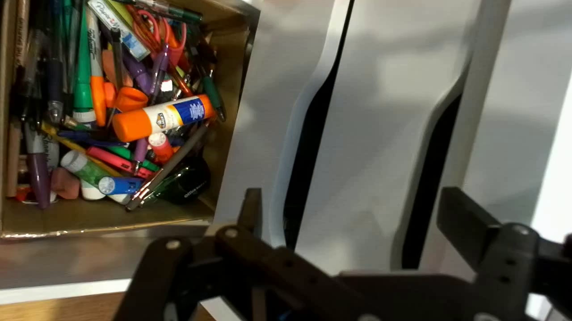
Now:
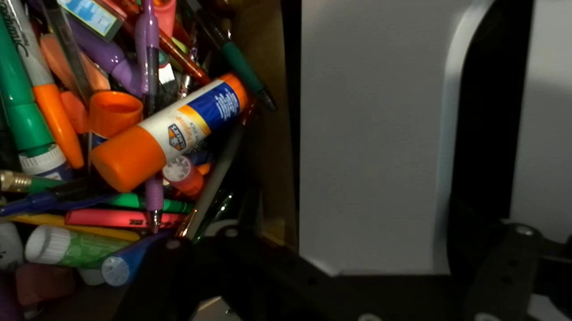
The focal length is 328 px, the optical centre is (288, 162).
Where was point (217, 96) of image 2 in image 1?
[191, 104]
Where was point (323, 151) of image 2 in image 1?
[240, 147]
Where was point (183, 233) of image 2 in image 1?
[149, 183]
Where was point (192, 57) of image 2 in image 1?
[185, 80]
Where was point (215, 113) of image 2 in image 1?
[188, 113]
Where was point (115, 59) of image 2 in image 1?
[139, 71]
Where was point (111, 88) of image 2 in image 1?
[133, 86]
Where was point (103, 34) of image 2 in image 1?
[137, 56]
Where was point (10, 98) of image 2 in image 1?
[78, 79]
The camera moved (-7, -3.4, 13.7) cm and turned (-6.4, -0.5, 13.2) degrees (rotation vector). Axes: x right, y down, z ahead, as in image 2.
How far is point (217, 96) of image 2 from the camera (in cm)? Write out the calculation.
Match in image 1: (191, 104)
Lens distortion: small
With the camera's turn undone = (191, 104) rotated by (6.4, 0.5, -13.2) degrees = (177, 90)
Parallax in x = 177 - 217 = -40 px
Pixels from centre = 177 - 288 = -111 px
Depth = (focal length × move right - pixels from centre × move ahead) / parallax = (328 × (-7) - (-111) × 13.7) / (-40) = (-2296 - (-1520.7)) / (-40) = -775.3 / (-40) = 19.4 cm
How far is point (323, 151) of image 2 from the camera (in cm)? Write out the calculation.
Match in image 1: (240, 147)
Lens distortion: small
With the camera's turn undone = (240, 147) rotated by (6.4, 0.5, -13.2) degrees = (236, 122)
Parallax in x = 236 - 323 = -87 px
Pixels from centre = 236 - 288 = -52 px
Depth = (focal length × move right - pixels from centre × move ahead) / parallax = (328 × (-7) - (-52) × 13.7) / (-87) = (-2296 - (-712.4)) / (-87) = -1583.6 / (-87) = 18.2 cm
